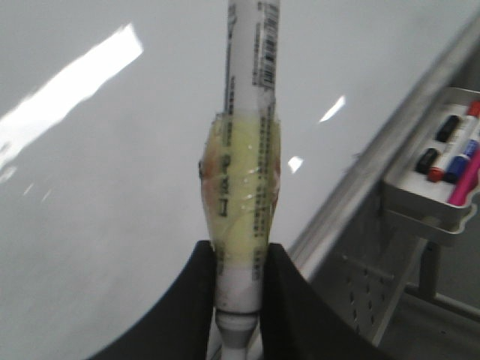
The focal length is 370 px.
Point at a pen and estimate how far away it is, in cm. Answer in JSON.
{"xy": [241, 160], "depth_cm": 10.8}
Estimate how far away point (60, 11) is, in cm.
19.8
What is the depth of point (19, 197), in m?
0.164
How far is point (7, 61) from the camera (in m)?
0.181
